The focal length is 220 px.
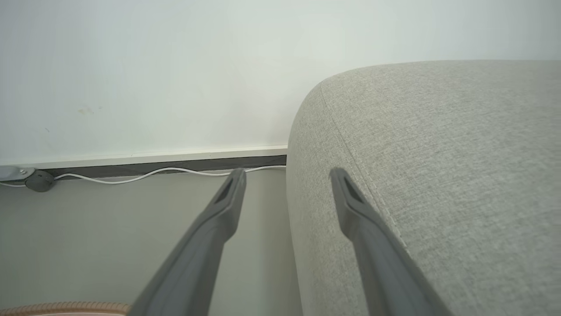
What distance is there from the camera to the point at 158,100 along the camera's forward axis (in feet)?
1.405

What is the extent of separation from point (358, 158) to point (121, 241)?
1.557 ft

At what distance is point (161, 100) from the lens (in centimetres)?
42.7

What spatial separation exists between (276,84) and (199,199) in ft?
0.970

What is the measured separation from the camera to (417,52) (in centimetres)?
39.7

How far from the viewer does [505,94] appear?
14.9 centimetres

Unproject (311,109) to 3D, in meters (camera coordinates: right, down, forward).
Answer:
(0.034, -0.051, 0.235)

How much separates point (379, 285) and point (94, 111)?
0.563 meters

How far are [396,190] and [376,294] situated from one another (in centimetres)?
7.4

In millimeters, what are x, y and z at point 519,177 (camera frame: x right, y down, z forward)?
(117, 11, 101)

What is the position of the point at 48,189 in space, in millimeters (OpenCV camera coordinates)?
(-567, 81, 507)

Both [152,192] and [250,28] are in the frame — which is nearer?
[250,28]

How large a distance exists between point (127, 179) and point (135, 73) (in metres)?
0.271

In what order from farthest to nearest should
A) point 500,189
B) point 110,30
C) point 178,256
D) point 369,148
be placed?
point 110,30, point 369,148, point 500,189, point 178,256

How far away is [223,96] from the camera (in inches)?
17.01

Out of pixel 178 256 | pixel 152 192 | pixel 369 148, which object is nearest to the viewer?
pixel 178 256

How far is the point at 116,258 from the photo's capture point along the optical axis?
15.27 inches

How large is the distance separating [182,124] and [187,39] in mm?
177

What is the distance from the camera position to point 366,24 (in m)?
0.362

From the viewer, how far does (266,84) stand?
423 millimetres

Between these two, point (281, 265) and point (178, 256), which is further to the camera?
point (281, 265)

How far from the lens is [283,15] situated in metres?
0.346

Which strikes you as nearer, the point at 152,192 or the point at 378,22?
the point at 378,22
